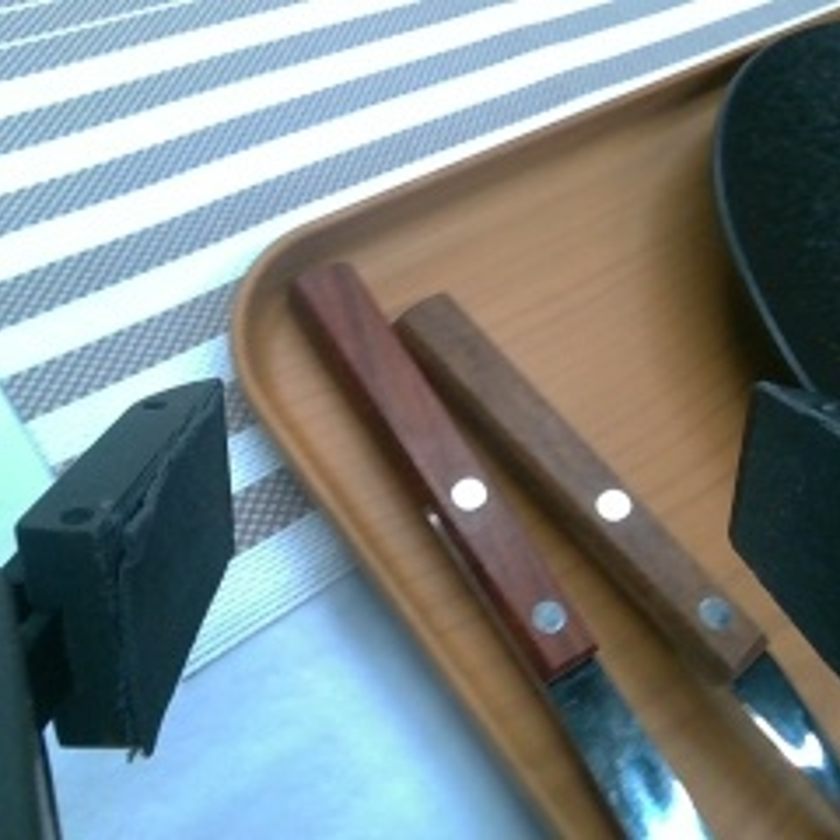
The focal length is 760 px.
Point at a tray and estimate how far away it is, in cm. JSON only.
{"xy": [561, 232], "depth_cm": 20.2}
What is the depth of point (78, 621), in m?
0.068
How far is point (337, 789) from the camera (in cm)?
13.3
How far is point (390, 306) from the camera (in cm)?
17.9
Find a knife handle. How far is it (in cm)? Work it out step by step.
Location: (348, 323)
Endpoints: (310, 270), (572, 668)
Span in pixels = sqrt((572 - 310)**2 + (668 - 270)**2) = 476 px
Actual span ~ 9.7 cm
Depth = focal length * actual span / span in pixels = 760 * 9.7 / 476 = 15.5 cm
